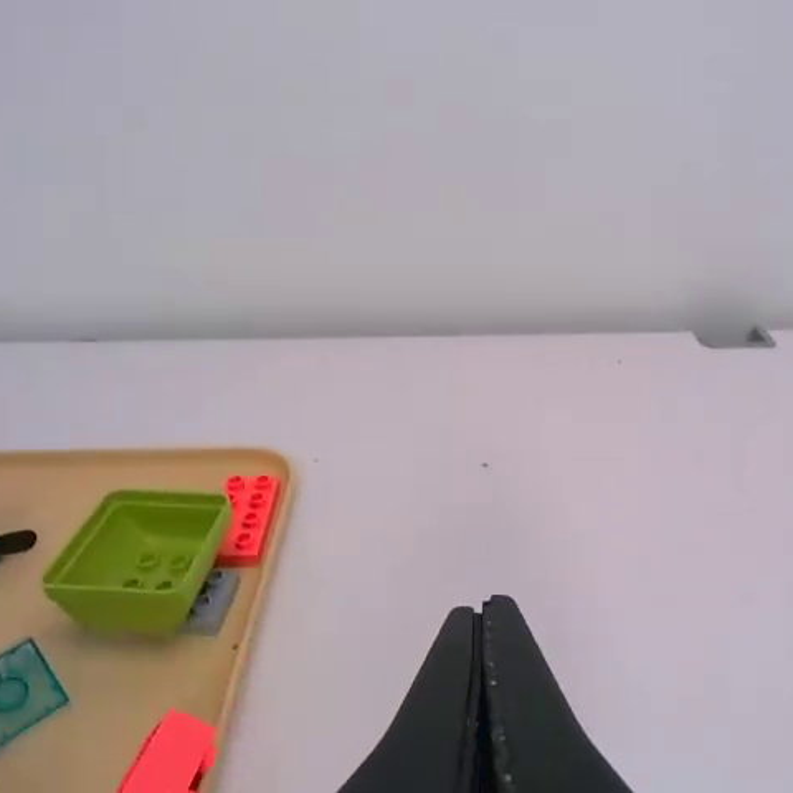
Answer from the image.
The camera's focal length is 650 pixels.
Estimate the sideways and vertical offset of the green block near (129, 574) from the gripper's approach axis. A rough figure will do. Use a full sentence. To line the gripper up with the green block near (129, 574) in its own frame, it should move 16 cm left and 13 cm down.
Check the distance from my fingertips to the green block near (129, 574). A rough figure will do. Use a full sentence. From the fingertips, the distance to the green block near (129, 574) comes to 26 cm.
